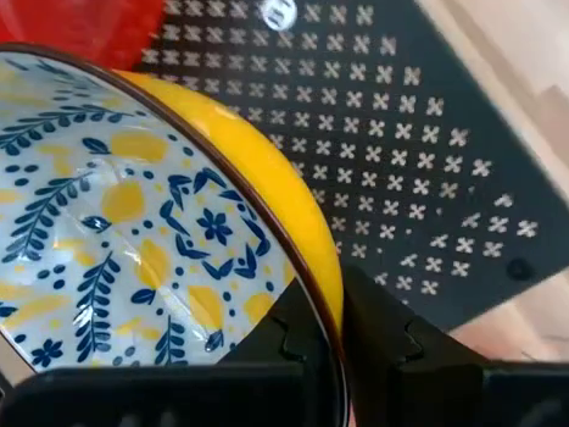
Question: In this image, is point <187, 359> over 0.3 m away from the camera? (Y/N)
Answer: N

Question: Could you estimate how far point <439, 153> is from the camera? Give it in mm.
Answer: 168 mm

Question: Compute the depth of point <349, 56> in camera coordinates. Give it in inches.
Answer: 6.7 in

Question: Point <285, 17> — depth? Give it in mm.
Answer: 174 mm

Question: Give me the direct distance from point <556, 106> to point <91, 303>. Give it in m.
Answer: 0.320 m

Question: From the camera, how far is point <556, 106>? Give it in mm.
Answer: 280 mm

